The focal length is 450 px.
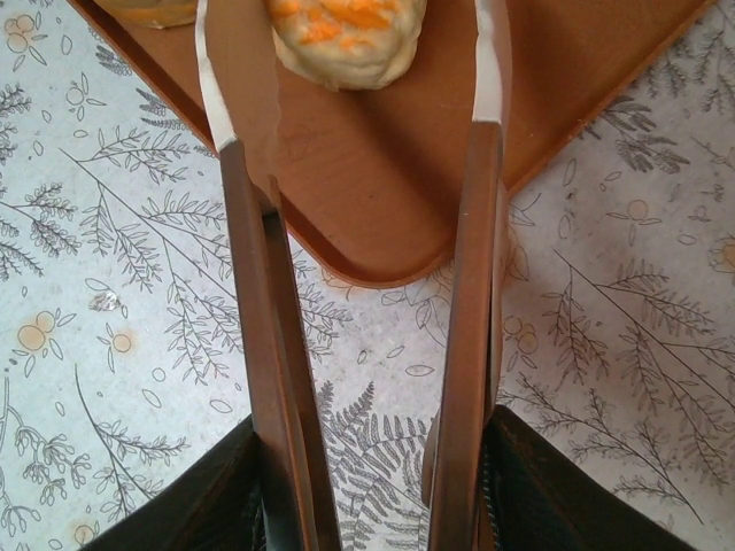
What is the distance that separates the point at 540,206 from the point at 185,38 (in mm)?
176

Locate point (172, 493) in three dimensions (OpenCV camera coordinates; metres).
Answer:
(-0.027, 0.029, 0.060)

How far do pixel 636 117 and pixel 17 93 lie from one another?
0.28 m

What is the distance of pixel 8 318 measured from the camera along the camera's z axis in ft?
0.67

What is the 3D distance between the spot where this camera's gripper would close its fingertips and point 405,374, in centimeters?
10.5

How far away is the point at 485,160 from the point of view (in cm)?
9.4

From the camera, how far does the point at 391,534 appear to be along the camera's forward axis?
19.9 centimetres

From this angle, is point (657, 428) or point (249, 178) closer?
point (249, 178)

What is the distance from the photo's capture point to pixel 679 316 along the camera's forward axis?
0.649 ft

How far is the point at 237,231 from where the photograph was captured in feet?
0.31

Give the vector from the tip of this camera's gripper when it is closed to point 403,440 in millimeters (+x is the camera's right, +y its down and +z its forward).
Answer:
(13, 40, 104)

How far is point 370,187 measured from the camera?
0.647 feet

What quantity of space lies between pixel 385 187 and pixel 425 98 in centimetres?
4.3

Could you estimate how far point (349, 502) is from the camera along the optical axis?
7.86 inches

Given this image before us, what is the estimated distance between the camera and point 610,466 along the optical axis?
0.20 meters

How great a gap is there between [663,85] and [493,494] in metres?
0.20

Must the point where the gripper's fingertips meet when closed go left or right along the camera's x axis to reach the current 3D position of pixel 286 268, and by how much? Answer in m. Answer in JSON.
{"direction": "left", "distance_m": 0.020}

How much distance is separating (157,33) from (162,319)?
129 millimetres

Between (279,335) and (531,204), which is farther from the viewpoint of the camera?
(531,204)

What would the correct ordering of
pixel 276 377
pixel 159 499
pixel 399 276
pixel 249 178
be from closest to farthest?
pixel 159 499, pixel 276 377, pixel 249 178, pixel 399 276

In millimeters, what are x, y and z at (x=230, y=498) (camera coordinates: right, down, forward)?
(-20, 32, 65)

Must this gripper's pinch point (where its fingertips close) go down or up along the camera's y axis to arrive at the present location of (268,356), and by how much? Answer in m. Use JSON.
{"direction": "up", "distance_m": 0.018}

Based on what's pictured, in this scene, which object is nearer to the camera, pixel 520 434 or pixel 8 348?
pixel 520 434

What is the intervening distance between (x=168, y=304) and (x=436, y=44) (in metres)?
0.17

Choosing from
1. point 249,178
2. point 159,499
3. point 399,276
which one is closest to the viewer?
point 159,499

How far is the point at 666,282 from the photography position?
0.20m

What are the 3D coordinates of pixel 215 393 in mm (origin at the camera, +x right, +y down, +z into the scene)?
(-69, 51, 201)
